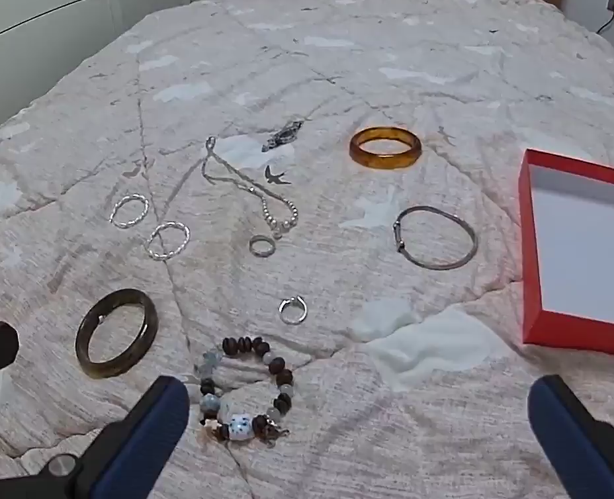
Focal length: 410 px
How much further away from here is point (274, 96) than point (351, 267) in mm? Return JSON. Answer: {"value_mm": 245}
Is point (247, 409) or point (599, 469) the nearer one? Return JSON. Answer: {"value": "point (599, 469)"}
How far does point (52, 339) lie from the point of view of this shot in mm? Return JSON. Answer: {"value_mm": 272}
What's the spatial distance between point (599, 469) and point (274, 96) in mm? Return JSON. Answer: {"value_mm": 556}
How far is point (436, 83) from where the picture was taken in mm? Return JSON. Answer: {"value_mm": 573}
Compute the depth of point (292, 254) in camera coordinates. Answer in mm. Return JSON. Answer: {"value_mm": 309}
